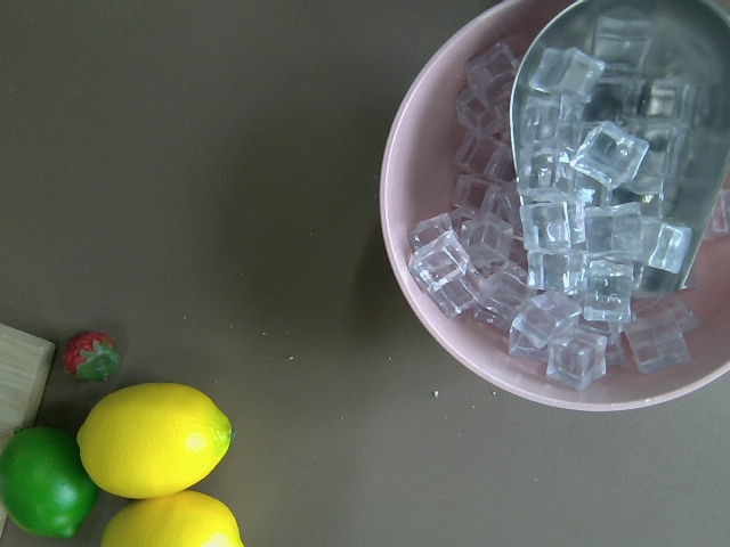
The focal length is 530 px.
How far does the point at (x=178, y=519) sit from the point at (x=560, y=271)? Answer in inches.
about 10.1 in
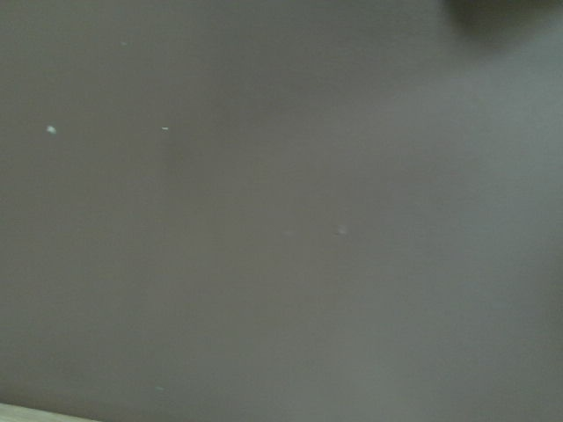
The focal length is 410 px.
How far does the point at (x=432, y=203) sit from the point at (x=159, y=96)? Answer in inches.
about 7.8 in
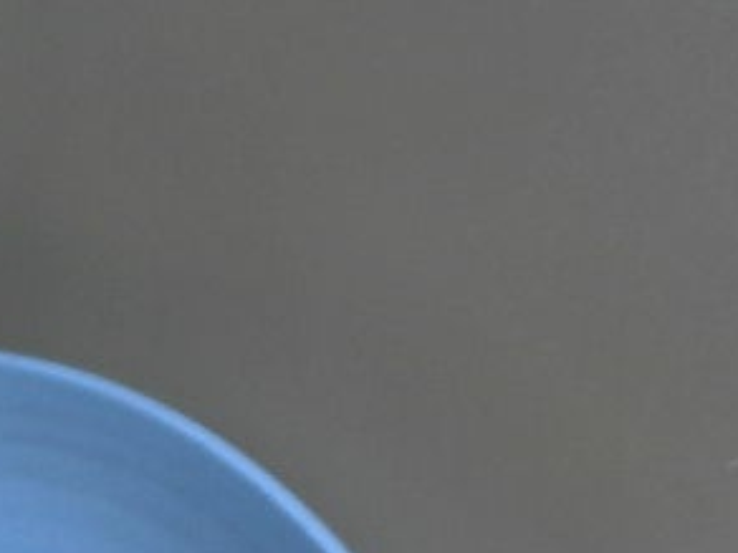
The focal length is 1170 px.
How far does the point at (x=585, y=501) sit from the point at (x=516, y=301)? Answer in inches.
about 1.7 in
